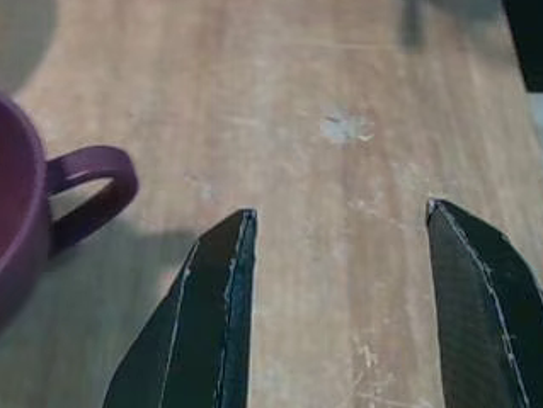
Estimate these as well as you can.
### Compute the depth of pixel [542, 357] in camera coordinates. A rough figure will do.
8cm

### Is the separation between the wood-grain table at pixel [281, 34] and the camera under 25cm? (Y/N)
N

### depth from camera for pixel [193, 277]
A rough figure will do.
9cm

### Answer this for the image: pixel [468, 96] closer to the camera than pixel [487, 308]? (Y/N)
N

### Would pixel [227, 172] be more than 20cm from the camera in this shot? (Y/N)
Y

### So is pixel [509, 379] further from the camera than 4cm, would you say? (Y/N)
Y

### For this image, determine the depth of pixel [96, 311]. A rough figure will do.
24cm

